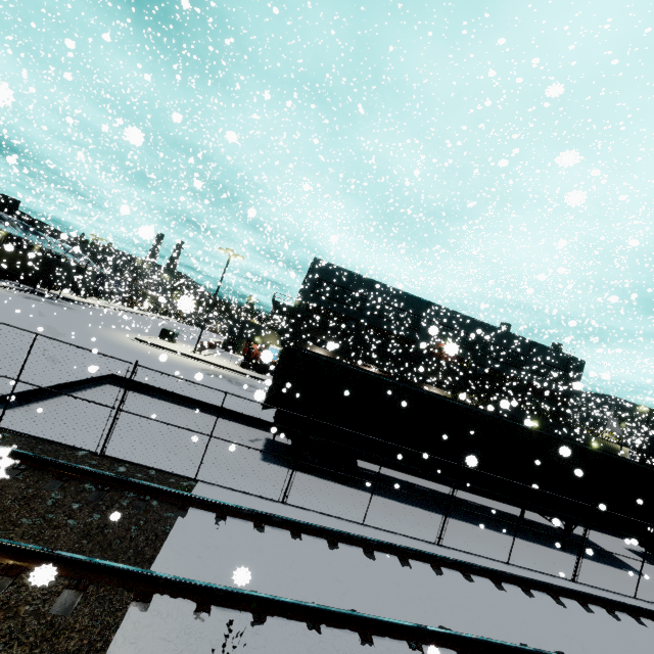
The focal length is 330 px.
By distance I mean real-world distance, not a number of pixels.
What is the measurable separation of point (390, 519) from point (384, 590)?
11.5 feet

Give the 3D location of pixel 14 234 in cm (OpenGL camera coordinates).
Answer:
(-3864, 1145, -4047)

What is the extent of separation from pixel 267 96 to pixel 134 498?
9.14 m

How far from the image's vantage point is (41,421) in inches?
316

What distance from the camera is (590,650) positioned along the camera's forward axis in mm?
5910

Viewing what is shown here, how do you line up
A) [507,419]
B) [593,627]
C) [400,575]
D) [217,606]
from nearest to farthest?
1. [217,606]
2. [400,575]
3. [593,627]
4. [507,419]

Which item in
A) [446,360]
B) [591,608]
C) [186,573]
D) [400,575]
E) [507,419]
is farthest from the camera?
[446,360]

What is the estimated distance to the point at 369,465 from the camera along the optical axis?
14.8m

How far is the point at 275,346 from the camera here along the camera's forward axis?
151ft

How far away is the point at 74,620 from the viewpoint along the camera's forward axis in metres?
3.48

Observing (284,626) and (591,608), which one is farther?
(591,608)

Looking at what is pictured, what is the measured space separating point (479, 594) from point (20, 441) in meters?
9.63

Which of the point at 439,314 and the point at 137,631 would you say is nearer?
the point at 137,631

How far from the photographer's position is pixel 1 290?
29828 millimetres

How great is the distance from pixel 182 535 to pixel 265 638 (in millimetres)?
2097

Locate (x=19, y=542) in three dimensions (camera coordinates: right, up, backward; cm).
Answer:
(-390, -273, -415)

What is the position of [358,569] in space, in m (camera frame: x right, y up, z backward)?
(0.57, -4.41, -5.94)

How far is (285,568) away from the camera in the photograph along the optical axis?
5328mm

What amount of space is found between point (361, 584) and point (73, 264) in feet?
56.6

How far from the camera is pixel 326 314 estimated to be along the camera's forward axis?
41.1 meters

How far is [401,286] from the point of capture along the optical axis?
520 cm

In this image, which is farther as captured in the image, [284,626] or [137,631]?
[284,626]

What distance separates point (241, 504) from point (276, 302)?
31108 millimetres
